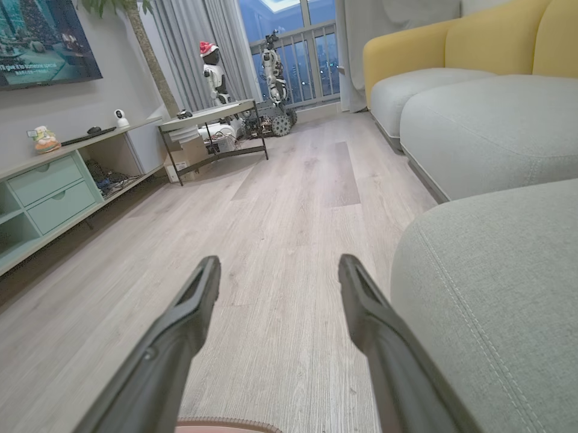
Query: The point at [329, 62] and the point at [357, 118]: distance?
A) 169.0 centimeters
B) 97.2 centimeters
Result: B) 97.2 centimeters
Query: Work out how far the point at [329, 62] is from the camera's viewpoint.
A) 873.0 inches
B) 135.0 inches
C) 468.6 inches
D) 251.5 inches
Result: B) 135.0 inches
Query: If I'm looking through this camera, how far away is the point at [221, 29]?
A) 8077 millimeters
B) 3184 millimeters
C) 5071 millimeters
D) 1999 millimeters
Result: B) 3184 millimeters
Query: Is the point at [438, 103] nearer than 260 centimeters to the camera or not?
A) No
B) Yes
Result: B) Yes
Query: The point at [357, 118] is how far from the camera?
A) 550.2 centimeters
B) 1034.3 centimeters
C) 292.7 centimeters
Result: C) 292.7 centimeters
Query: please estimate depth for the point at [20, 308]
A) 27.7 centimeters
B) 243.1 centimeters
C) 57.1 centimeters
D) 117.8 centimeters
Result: D) 117.8 centimeters
